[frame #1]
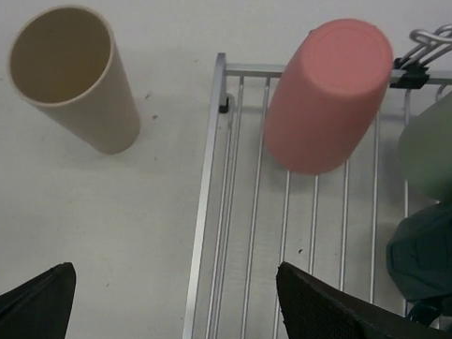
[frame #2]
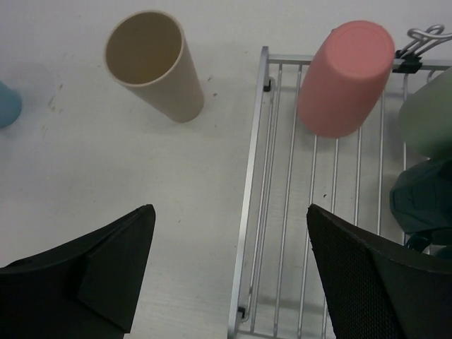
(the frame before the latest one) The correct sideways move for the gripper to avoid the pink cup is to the left.
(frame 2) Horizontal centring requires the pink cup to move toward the left.
